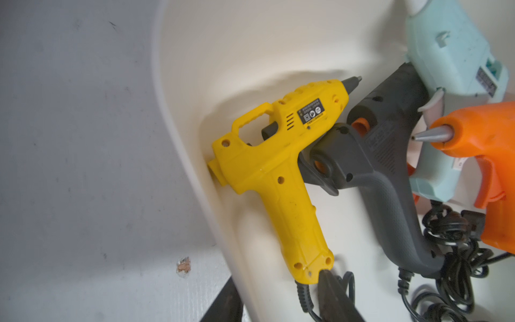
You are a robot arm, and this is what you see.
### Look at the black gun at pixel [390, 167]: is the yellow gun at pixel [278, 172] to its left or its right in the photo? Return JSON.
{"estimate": "left"}

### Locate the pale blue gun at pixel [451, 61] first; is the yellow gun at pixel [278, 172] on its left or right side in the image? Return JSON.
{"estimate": "left"}

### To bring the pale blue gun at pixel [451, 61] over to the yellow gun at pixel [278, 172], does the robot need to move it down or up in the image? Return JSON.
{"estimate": "down"}

